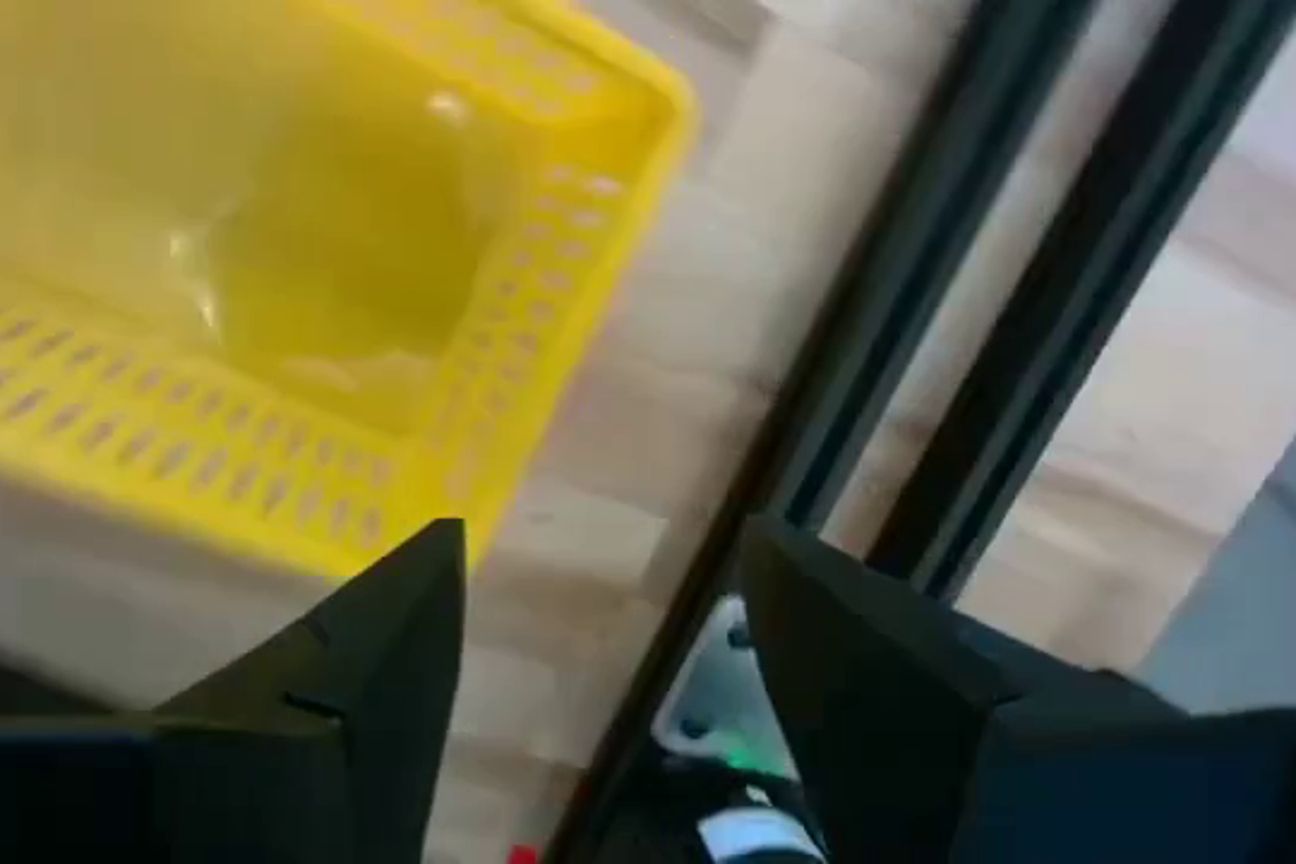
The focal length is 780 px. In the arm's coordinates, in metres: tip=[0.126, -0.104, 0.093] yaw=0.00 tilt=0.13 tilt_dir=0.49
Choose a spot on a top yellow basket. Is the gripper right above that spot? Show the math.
Top yellow basket: pixel (210, 238)
Spot straight below the gripper: (545, 385)
Error right in the picture ≈ -0.082 m
Error up in the picture ≈ 0.040 m
Picture right, in the arm's axes = (cos(yaw), sin(yaw)) = (cos(0.00), sin(0.00)) = (1.000, 0.000)
Picture up, in the arm's axes = (-sin(yaw), cos(yaw)) = (0.000, 1.000)
Move = error right * picture right + error up * picture up = -0.082 * (1.000, 0.000) + 0.040 * (0.000, 1.000) = (-0.082, 0.040) m
Goal = tip + move = (0.126, -0.104) + (-0.082, 0.040) = (0.044, -0.064) m
Distance to move = sqrt((-0.082)^2 + 0.040^2) = 0.091 m
Lined up (within 0.02 m)? 0.091 >= 0.02, so no
